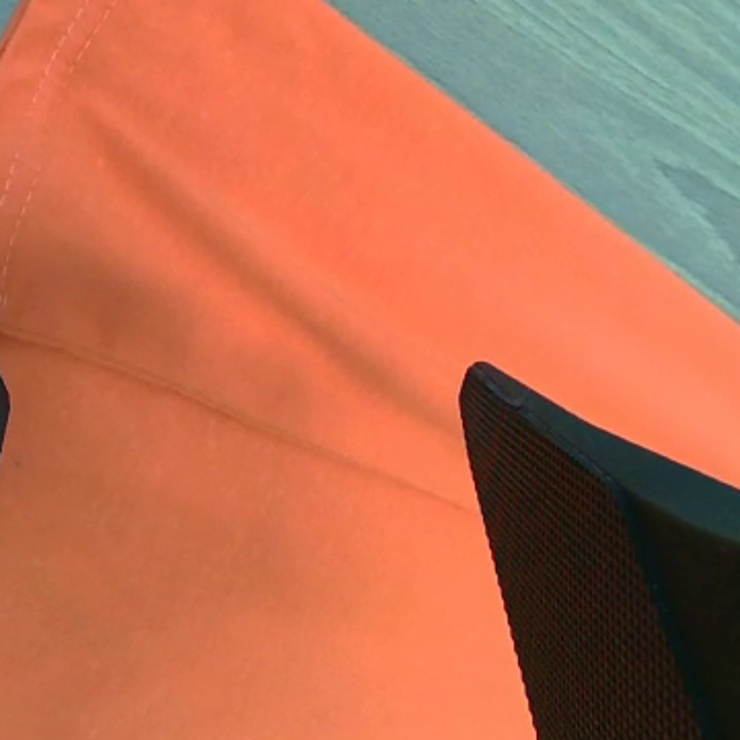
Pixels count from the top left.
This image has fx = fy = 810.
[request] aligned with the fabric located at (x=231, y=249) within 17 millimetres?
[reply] No
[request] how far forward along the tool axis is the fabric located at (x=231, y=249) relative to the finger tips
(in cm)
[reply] 6.7 centimetres
